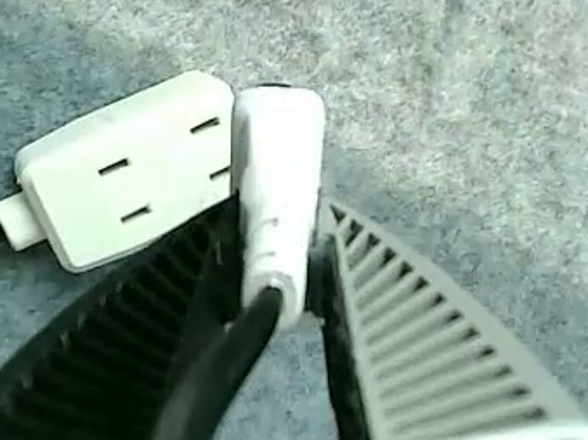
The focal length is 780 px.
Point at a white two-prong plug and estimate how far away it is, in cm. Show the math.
Position in the image: (278, 168)
Endpoints: (240, 204), (318, 209)
Span in the image = √((318 - 240)² + (209 - 204)²) = 78 px
True span ≈ 1.2 cm
Distance from the camera = focal length · true span / span in the image = 780 · 1.2 / 78 = 12.0 cm
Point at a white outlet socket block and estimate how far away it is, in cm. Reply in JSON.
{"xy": [130, 168], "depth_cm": 17.3}
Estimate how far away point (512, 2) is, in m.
0.241
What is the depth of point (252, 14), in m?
0.200
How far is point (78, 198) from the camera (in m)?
0.169
